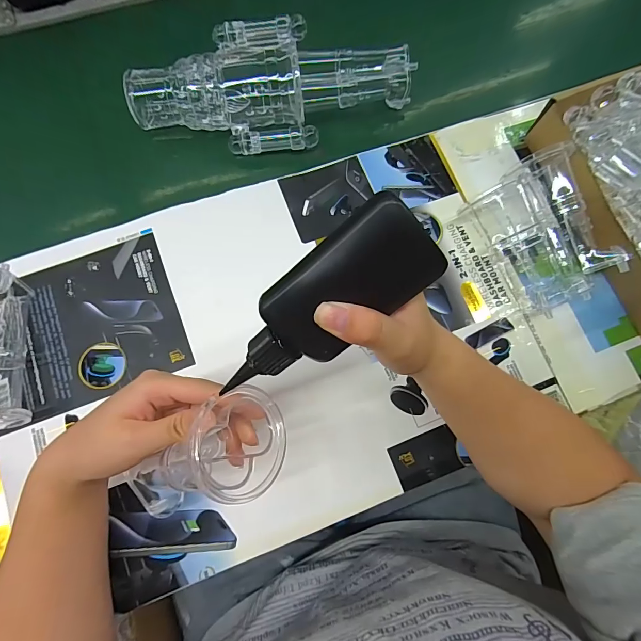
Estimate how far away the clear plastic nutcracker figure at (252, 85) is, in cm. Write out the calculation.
Edges: (123, 93), (417, 69)
Real size ≈ 31.6 cm
Size in the image = √((417 - 123)² + (93 - 69)²) = 295 px
Focal length ≈ 370 px
Distance = focal length × real size / size in the image = 370 × 31.6 / 295 = 39.6 cm
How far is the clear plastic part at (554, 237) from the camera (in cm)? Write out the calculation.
Edges: (513, 169), (584, 293)
Real size ≈ 14.4 cm
Size in the image = √((584 - 513)² + (293 - 169)²) = 143 px
Distance = focal length × real size / size in the image = 370 × 14.4 / 143 = 37.3 cm
